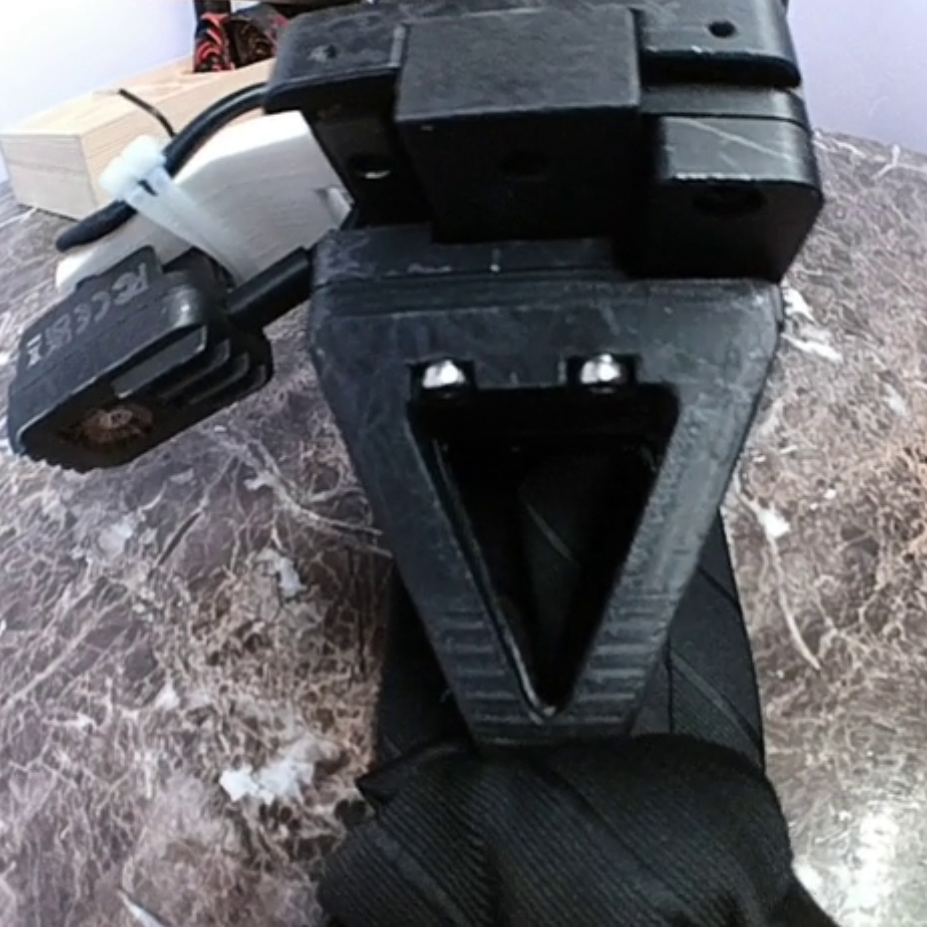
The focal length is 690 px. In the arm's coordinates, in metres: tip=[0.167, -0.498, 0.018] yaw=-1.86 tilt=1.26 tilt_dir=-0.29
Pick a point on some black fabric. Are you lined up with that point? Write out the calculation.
Black fabric: pixel (643, 831)
Where the gripper would land, going straight down: (573, 812)
Error right in the picture ≈ 0.007 m
Error up in the picture ≈ -0.012 m
Picture right, in the arm's axes = (cos(yaw), sin(yaw)) = (cos(-1.86), sin(-1.86)) = (-0.285, -0.958)
Picture up, in the arm's axes = (-sin(yaw), cos(yaw)) = (0.958, -0.285)
Move = error right · picture right + error up · picture up = 0.007 · (-0.285, -0.958) + (-0.012) · (0.958, -0.285) = (-0.013, -0.003) m
Goal = tip + move = (0.167, -0.498) + (-0.013, -0.003) = (0.154, -0.501) m
Distance to move = √((-0.013)² + (-0.003)²) = 0.013 m
Lined up (within 0.02 m)? 0.013 < 0.02, so yes
